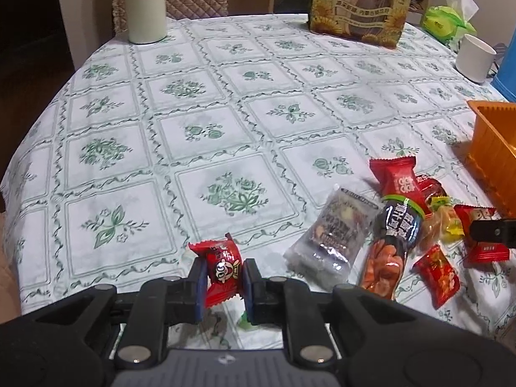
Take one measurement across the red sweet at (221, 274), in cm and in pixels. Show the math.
True size ≈ 3.0 cm
Opposite edges: (211, 240), (228, 298)
Size in pixels = √((228 - 211)² + (298 - 240)²) = 60 px
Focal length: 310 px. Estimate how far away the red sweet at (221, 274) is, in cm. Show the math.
Distance = focal length · true size / size in pixels = 310 · 3.0 / 60 = 15.5 cm
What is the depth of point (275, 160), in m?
0.287
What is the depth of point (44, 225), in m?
0.232
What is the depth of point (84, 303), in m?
0.084
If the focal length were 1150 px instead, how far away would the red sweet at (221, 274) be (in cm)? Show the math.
Distance = focal length · true size / size in pixels = 1150 · 3.0 / 60 = 57.5 cm
